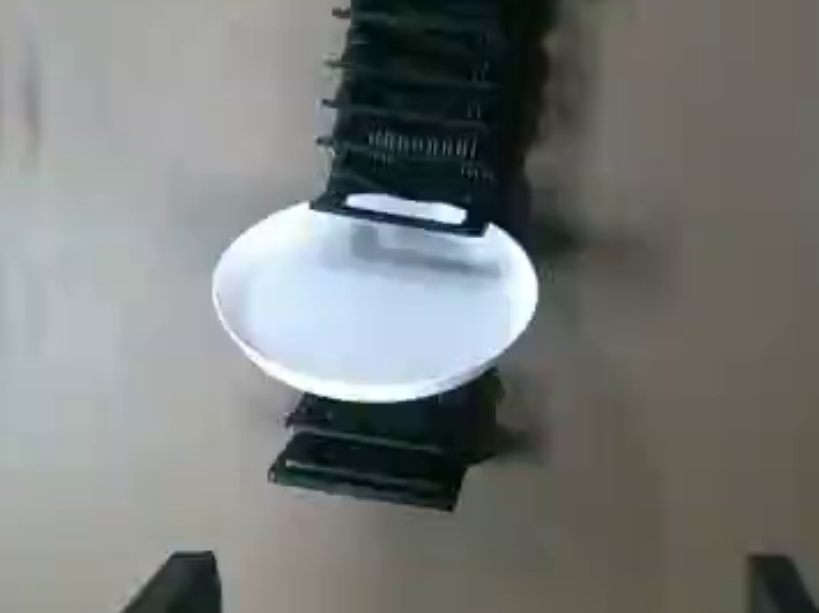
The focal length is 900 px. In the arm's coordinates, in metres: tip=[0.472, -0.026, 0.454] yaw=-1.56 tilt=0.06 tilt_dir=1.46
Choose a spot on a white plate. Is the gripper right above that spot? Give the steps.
White plate: at (354, 309)
Spot straight below the gripper: (565, 258)
Gap right in the image ≈ -0.122 m
Gap up in the image ≈ -0.020 m
Image right, in the arm's axes = (cos(yaw), sin(yaw)) = (cos(-1.56), sin(-1.56)) = (0.011, -1.000)
Image up, in the arm's axes = (-sin(yaw), cos(yaw)) = (1.000, 0.011)
Move = gap right × image right + gap up × image up = -0.122 × (0.011, -1.000) + (-0.020) × (1.000, 0.011) = (-0.021, 0.122) m
New position = tip + move = (0.472, -0.026) + (-0.021, 0.122) = (0.451, 0.096) m
Distance to move = √((-0.021)² + 0.122²) = 0.124 m
Lined up (within 0.02 m)? 0.124 ≥ 0.02, so no
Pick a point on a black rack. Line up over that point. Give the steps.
Black rack: at (439, 67)
Spot straight below the gripper: (565, 258)
Gap right in the image ≈ -0.078 m
Gap up in the image ≈ 0.125 m
Image right, in the arm's axes = (cos(yaw), sin(yaw)) = (cos(-1.56), sin(-1.56)) = (0.011, -1.000)
Image up, in the arm's axes = (-sin(yaw), cos(yaw)) = (1.000, 0.011)
Move = gap right × image right + gap up × image up = -0.078 × (0.011, -1.000) + 0.125 × (1.000, 0.011) = (0.124, 0.079) m
New position = tip + move = (0.472, -0.026) + (0.124, 0.079) = (0.596, 0.053) m
Distance to move = √(0.124² + 0.079²) = 0.147 m
Already lined up (within 0.02 m)? 0.147 ≥ 0.02, so no
